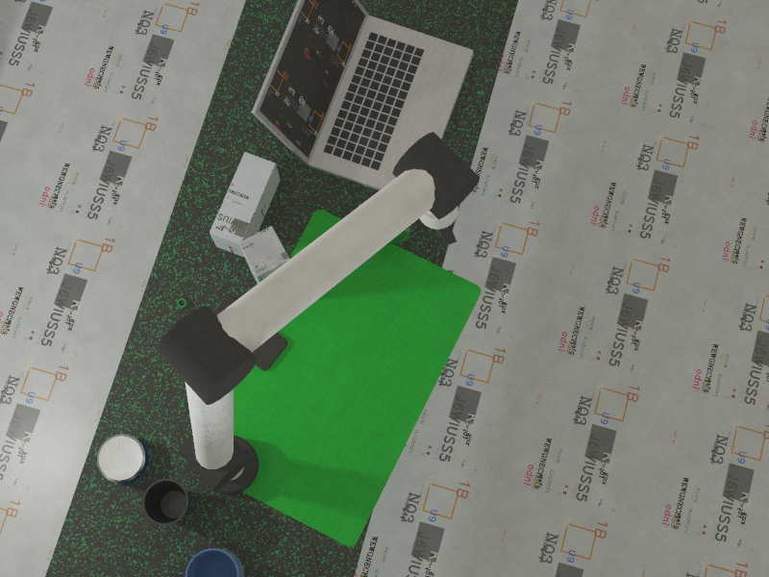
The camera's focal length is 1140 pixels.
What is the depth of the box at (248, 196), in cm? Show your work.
Physical size ~ 17.9 cm
Edge pixels: (225, 249), (265, 159)
Apparent size = sqrt((265 - 225)**2 + (249 - 159)**2) = 98 px
Depth = focal length * physical size / apparent size = 1140 * 17.9 / 98 = 208.2 cm
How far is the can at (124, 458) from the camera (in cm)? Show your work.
Physical size ~ 8.8 cm
Edge pixels: (97, 458), (147, 458)
Apparent size = 147 - 97 = 50 px
Depth = focal length * physical size / apparent size = 1140 * 8.8 / 50 = 200.6 cm
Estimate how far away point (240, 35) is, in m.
2.230
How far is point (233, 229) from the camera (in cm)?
203.7
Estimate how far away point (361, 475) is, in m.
2.027
